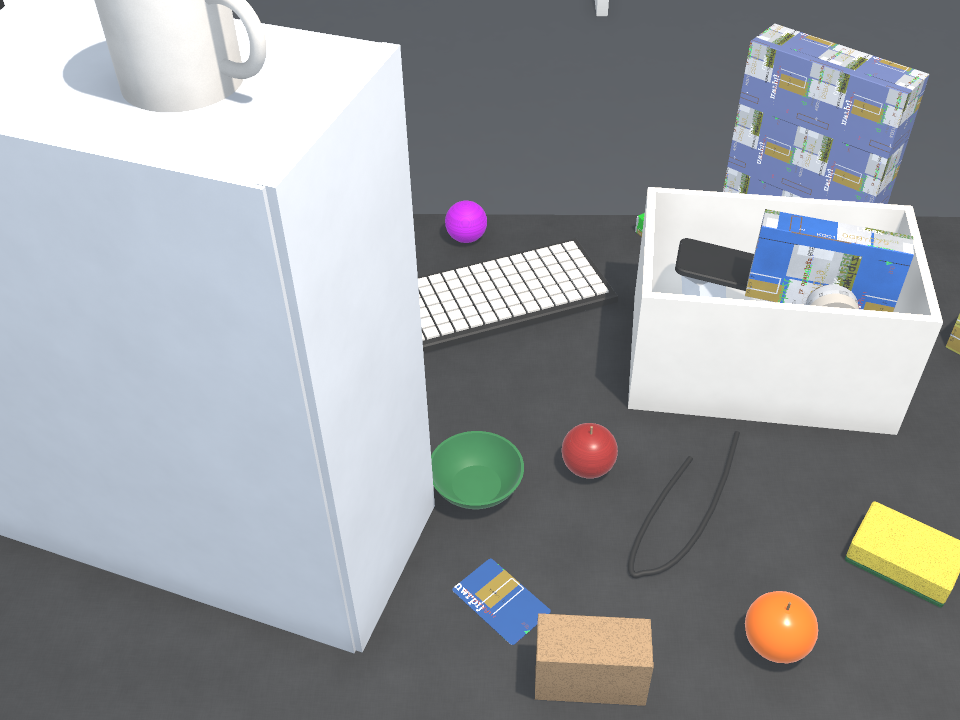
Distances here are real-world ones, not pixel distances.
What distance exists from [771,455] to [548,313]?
1.067 feet

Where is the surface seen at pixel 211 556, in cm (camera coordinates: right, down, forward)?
(-24.4, 17.9, 92.2)

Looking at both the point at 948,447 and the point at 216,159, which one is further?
the point at 948,447

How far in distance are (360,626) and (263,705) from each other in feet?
0.363

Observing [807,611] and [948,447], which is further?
[948,447]

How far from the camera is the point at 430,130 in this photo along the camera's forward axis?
9.003 ft

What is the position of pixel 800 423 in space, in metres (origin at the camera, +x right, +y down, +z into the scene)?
(0.362, 0.072, 1.147)

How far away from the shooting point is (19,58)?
70.4 centimetres

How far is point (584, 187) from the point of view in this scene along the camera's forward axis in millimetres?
2543

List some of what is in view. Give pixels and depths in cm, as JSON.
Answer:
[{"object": "card", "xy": [501, 601], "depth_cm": 99.0}, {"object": "box", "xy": [827, 260], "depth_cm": 106.3}]

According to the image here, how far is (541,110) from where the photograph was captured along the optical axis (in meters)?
2.809

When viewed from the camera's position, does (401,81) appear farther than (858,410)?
No

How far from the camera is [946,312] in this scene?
1281mm

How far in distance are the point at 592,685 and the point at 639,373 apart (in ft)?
1.211

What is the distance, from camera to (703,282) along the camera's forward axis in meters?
1.155

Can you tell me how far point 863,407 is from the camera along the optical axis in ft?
3.658

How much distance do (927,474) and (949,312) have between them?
28.3 cm

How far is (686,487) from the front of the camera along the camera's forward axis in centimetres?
108.8
